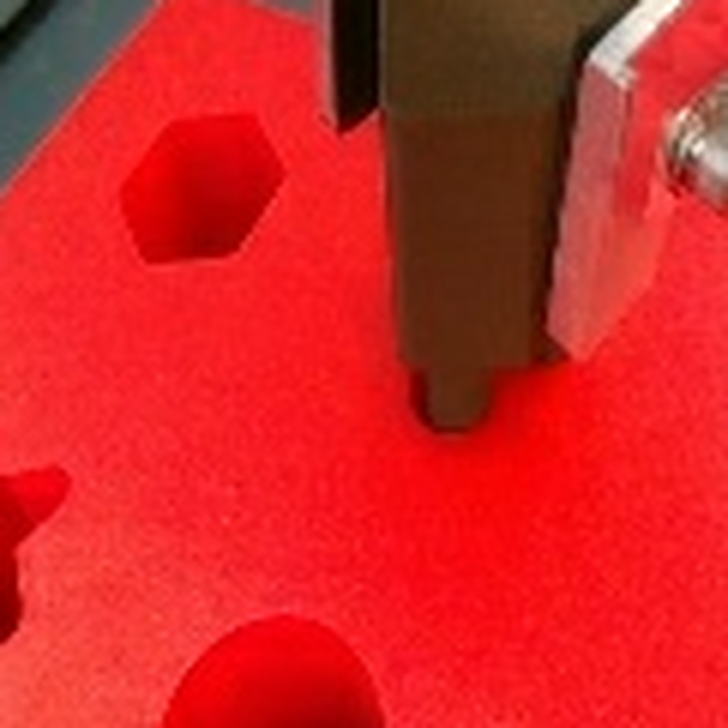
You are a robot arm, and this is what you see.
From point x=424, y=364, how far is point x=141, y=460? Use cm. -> Roughly 6.0 cm.
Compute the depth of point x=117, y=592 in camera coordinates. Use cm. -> 15.7 cm from the camera.
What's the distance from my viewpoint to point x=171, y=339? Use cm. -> That's 18.0 cm.
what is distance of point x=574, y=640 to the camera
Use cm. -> The depth is 14.1 cm.
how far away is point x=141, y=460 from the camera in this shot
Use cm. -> Roughly 16.8 cm.
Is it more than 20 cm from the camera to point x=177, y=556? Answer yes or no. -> no
